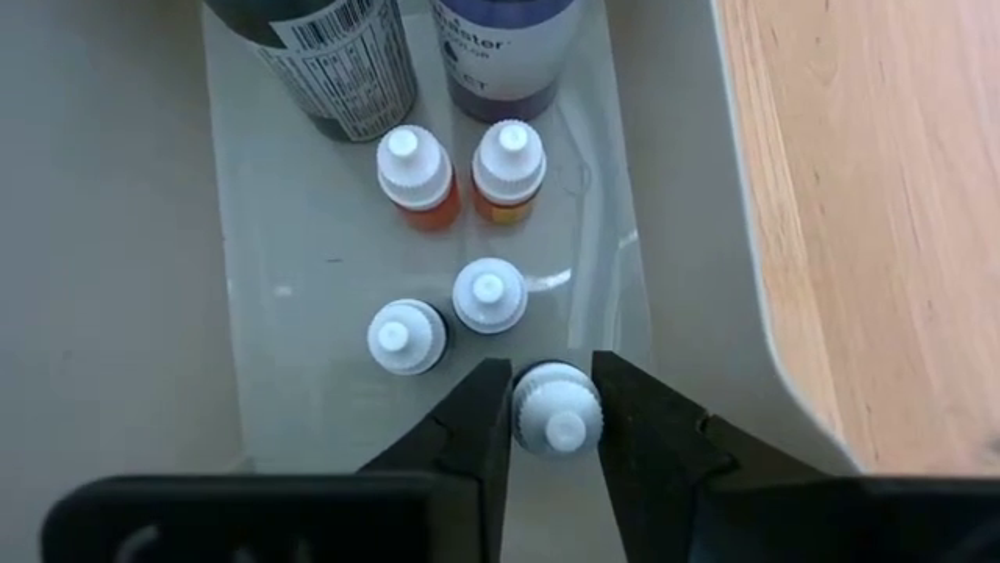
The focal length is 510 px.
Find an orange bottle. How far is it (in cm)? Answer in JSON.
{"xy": [417, 182], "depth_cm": 11.4}
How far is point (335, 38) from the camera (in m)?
0.10
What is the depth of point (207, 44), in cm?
15.4
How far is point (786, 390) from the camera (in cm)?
9.5
